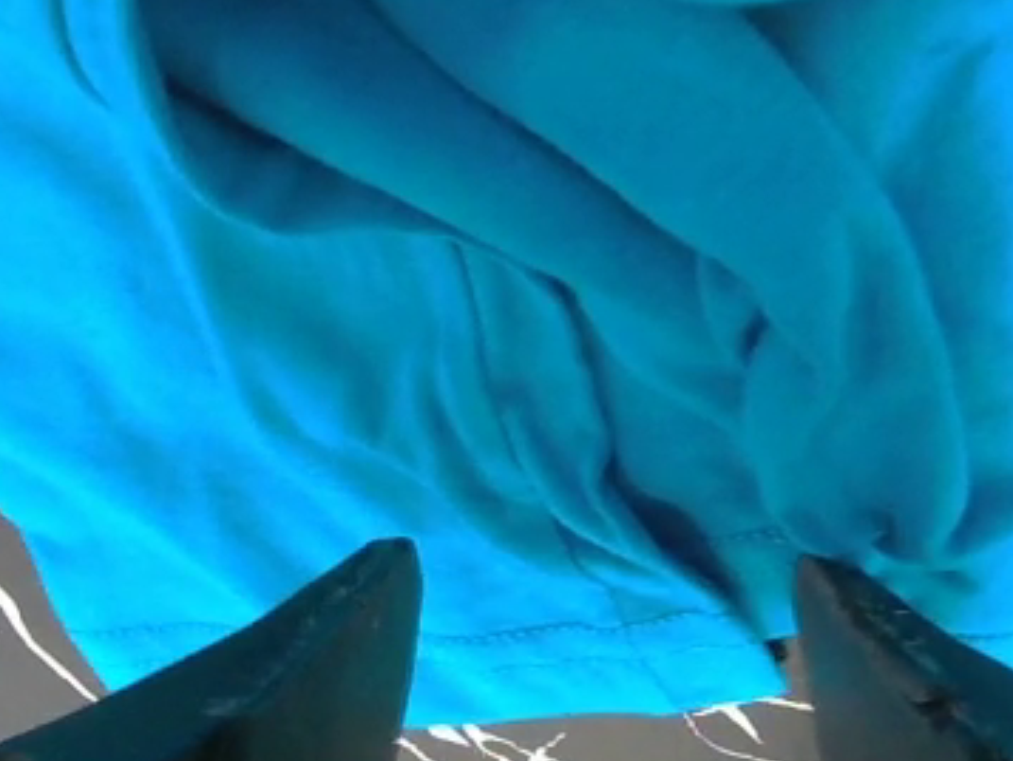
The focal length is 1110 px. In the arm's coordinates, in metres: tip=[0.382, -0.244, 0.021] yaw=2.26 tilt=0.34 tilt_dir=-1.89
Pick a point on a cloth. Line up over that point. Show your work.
Cloth: pixel (637, 174)
Where the gripper would land: (607, 566)
Error right in the image ~ 0.004 m
Error up in the image ~ 0.058 m
Image right, in the arm's axes = (cos(yaw), sin(yaw)) = (cos(2.26), sin(2.26)) = (-0.636, 0.772)
Image up, in the arm's axes = (-sin(yaw), cos(yaw)) = (-0.772, -0.636)
Move = error right * image right + error up * image up = 0.004 * (-0.636, 0.772) + 0.058 * (-0.772, -0.636) = (-0.047, -0.034) m
Goal = tip + move = (0.382, -0.244) + (-0.047, -0.034) = (0.335, -0.278) m
Distance to move = sqrt((-0.047)**2 + (-0.034)**2) = 0.058 m
Lined up to begin with (within 0.02 m)? 0.058 >= 0.02, so no
